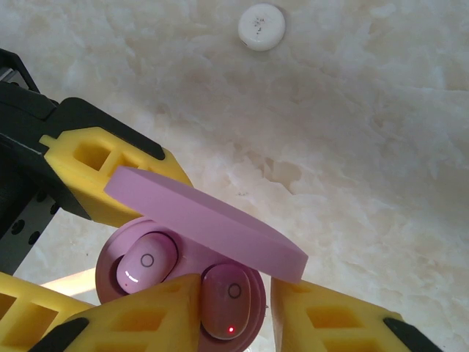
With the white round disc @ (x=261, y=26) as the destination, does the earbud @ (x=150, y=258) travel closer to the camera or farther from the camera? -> farther
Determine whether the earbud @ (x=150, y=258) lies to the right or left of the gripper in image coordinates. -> left
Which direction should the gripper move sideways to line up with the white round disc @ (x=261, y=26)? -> right
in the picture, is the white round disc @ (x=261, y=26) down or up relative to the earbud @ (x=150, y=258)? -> up
